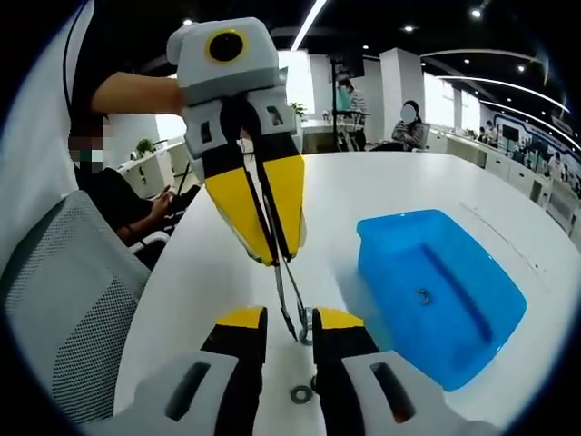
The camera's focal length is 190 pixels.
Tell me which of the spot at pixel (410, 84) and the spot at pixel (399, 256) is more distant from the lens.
The spot at pixel (410, 84).
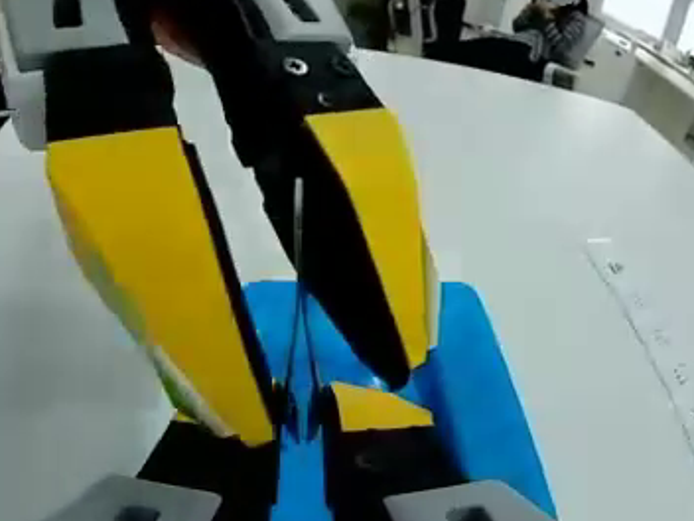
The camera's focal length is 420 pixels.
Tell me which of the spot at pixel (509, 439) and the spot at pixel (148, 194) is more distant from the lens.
The spot at pixel (509, 439).
